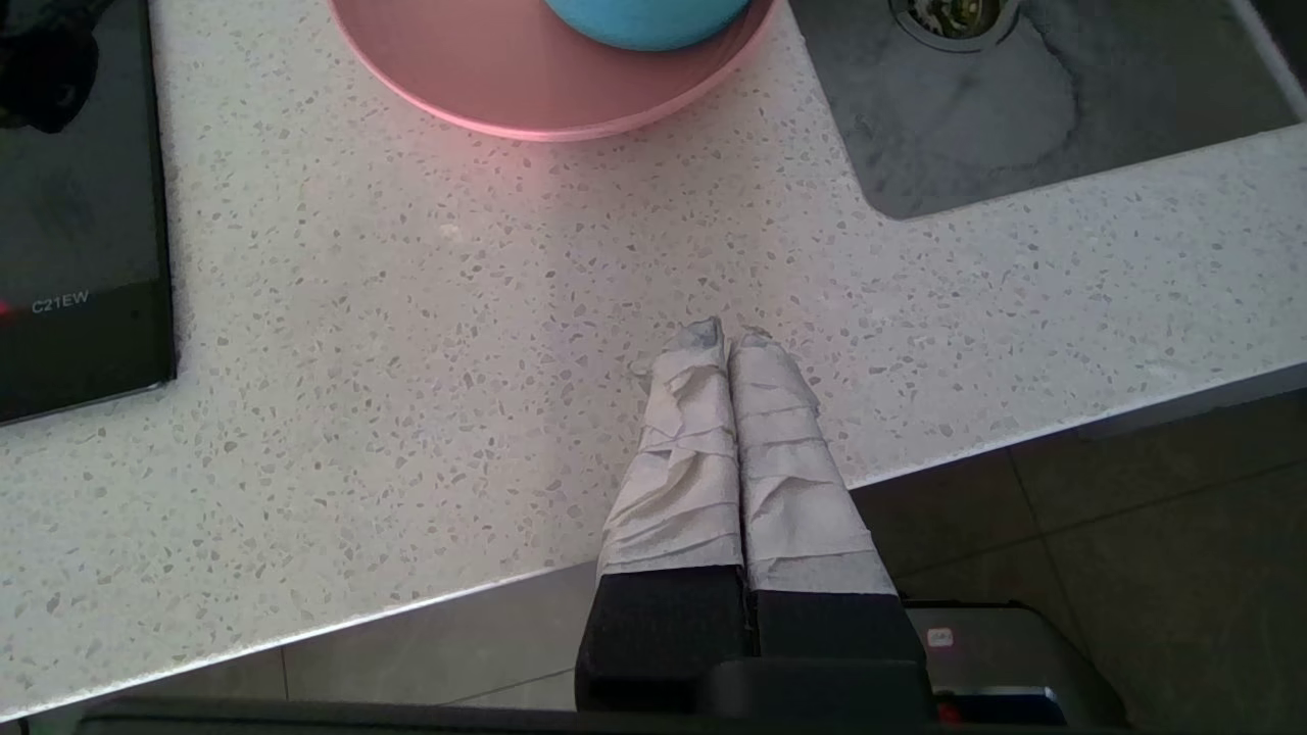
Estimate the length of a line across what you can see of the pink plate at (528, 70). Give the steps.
Real size: about 14.6 cm
Edge pixels: (371, 70), (732, 70)
Size in the image = 732 - 371 = 361 px
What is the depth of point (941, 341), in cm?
26.4
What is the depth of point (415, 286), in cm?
27.3
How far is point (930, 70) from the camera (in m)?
0.296
